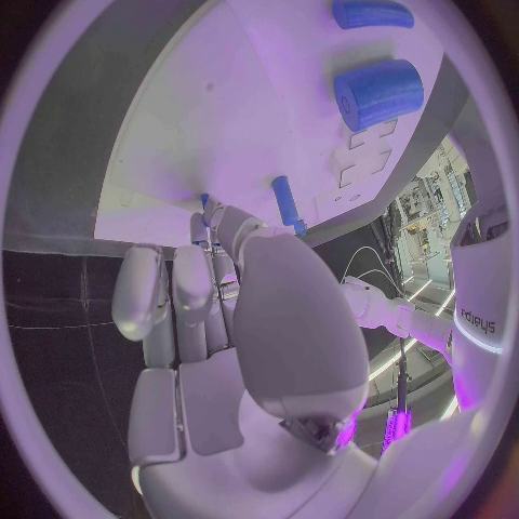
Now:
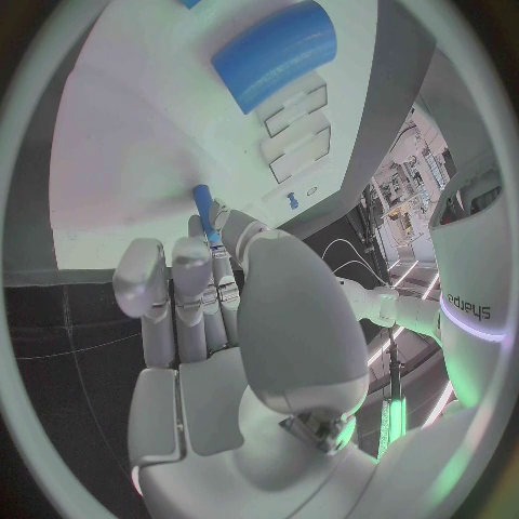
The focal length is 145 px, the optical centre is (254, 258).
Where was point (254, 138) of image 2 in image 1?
[333, 146]
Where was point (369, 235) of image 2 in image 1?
[390, 246]
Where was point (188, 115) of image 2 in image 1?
[298, 110]
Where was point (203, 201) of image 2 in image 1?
[287, 191]
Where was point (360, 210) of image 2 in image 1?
[383, 220]
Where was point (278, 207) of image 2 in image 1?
[325, 207]
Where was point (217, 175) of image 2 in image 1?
[294, 169]
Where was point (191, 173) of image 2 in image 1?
[276, 162]
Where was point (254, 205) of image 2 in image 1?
[307, 203]
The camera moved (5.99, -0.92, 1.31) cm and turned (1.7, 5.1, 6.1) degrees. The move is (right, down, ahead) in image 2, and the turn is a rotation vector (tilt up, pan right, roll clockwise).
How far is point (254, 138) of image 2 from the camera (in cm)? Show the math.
In image 1: (333, 146)
Lens distortion: too large to triangulate
Estimated depth ≈ 11.6 cm
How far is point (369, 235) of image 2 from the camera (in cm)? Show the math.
In image 1: (390, 246)
Lens distortion: too large to triangulate
Estimated depth ≈ 62.3 cm
